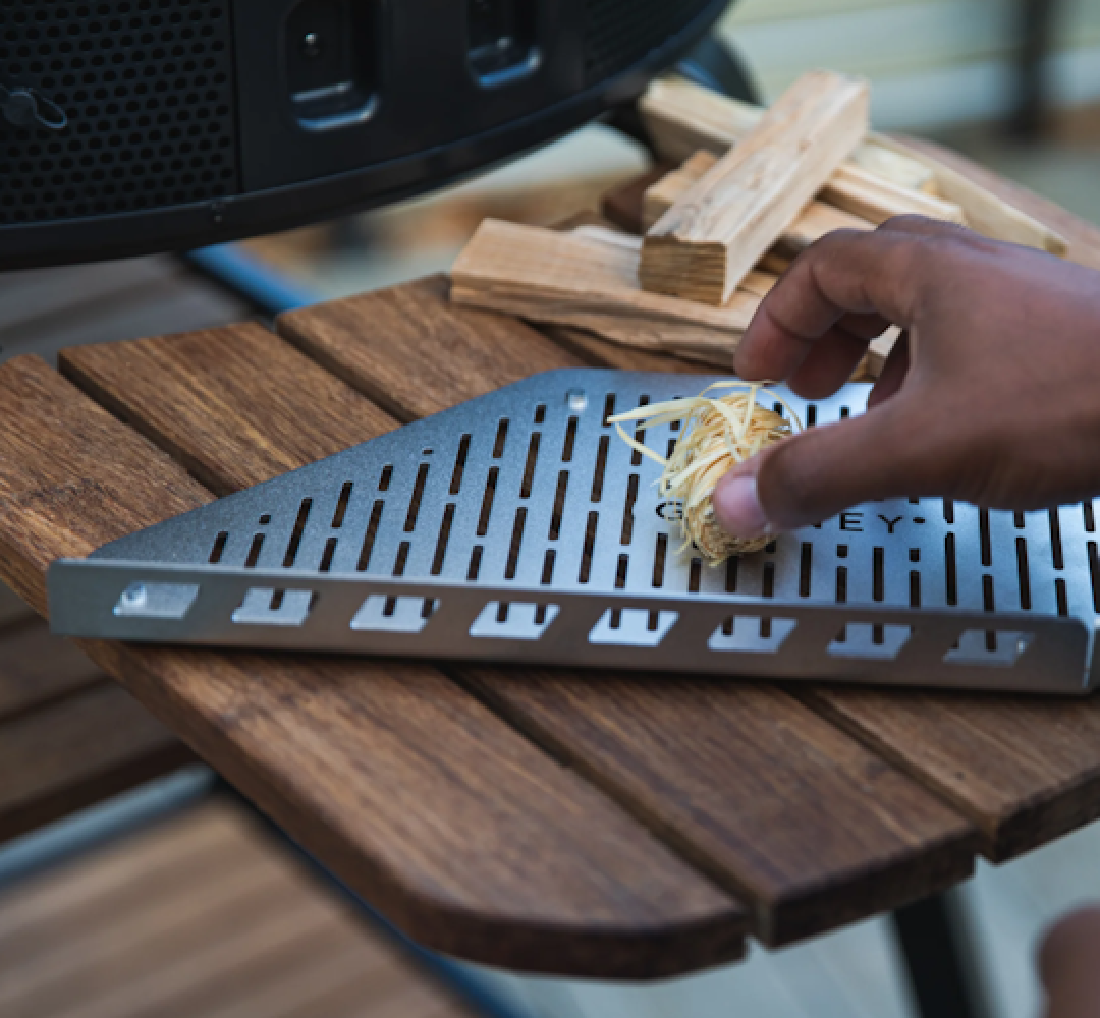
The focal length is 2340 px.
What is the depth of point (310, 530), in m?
0.664
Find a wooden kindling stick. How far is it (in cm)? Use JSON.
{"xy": [852, 180], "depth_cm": 84.6}
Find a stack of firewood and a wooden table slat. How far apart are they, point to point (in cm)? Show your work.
Stack of firewood: pixel (728, 218), depth ≈ 78.4 cm
Wooden table slat: pixel (675, 731), depth ≈ 62.1 cm
Offset in the image plane ≈ 15.8 cm
Depth offset = 78.4 - 62.1 = 16.3 cm
Total distance = √(offset in the image plane² + depth offset²) = √(15.8² + 16.3²) = 22.7 cm
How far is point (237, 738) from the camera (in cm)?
61.3
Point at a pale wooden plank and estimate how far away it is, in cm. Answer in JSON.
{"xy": [589, 290], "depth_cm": 79.0}
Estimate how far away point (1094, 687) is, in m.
0.630
